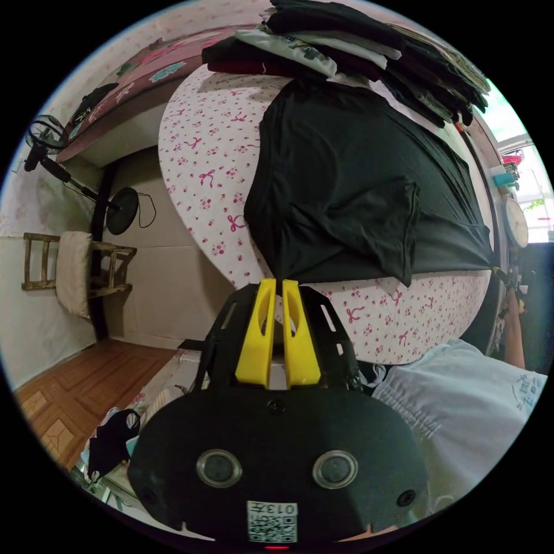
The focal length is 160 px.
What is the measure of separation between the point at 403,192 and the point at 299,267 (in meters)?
0.239

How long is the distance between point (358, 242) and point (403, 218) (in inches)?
4.54

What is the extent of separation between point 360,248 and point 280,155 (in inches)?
7.13

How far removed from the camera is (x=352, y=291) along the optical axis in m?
0.227

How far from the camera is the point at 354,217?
21.0 centimetres

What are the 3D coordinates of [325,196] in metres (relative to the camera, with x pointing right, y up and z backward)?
(0.065, 0.119, -0.204)

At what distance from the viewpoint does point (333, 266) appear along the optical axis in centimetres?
20.9

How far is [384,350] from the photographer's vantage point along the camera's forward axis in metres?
0.244

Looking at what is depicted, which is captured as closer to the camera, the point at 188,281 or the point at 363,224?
the point at 363,224

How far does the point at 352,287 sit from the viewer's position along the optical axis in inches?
8.94

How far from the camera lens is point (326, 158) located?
206 mm

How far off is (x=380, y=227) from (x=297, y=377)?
0.247 meters

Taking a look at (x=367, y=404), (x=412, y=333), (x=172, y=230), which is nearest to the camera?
(x=367, y=404)

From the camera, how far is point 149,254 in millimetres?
909

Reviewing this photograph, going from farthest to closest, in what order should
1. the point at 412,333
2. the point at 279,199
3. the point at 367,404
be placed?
the point at 412,333, the point at 279,199, the point at 367,404

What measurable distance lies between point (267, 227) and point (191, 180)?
0.144 metres

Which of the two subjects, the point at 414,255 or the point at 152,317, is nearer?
the point at 414,255

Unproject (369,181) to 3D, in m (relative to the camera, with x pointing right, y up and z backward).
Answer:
(0.149, 0.163, -0.212)

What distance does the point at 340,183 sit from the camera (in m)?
0.207

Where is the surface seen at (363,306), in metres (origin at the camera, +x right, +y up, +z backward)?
(0.132, -0.038, -0.232)

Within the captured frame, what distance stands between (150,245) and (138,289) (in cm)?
33.5

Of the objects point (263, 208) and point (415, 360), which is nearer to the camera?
point (263, 208)

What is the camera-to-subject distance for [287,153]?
202mm
